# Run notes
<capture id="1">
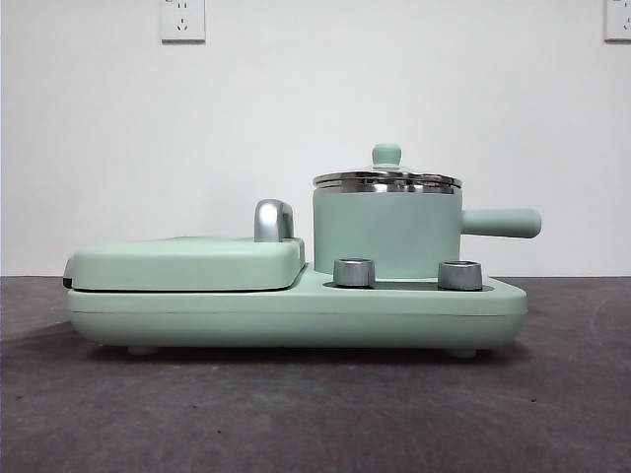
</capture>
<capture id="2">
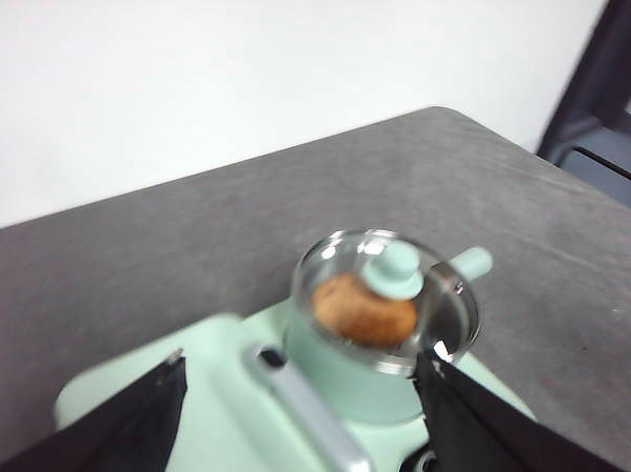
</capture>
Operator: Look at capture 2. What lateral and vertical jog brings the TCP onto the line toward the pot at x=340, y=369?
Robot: Shift it 2.9 cm right and 14.7 cm down.
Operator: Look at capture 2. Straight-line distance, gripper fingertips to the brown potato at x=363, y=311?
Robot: The brown potato at x=363, y=311 is 28.3 cm away.
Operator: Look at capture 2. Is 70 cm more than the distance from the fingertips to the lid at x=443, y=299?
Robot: yes
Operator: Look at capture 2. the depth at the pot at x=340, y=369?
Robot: It's 37.7 cm away.
